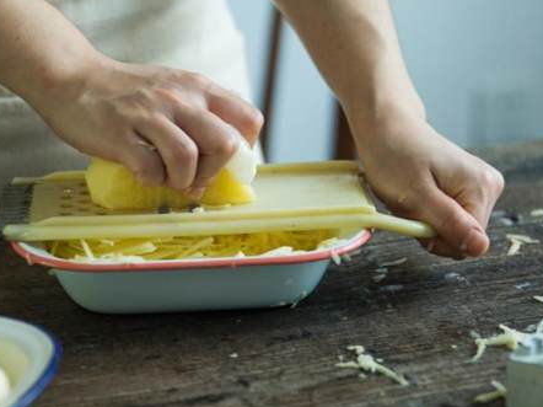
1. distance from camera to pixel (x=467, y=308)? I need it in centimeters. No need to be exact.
~105 cm
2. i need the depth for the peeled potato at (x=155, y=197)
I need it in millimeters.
~1071 mm
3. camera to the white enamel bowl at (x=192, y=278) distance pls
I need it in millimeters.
~1023 mm
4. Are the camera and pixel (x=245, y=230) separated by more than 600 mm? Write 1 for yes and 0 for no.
1
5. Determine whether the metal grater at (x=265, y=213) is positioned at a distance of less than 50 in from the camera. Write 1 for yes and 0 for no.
1
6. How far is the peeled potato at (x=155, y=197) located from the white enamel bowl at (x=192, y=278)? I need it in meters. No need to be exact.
~0.07 m
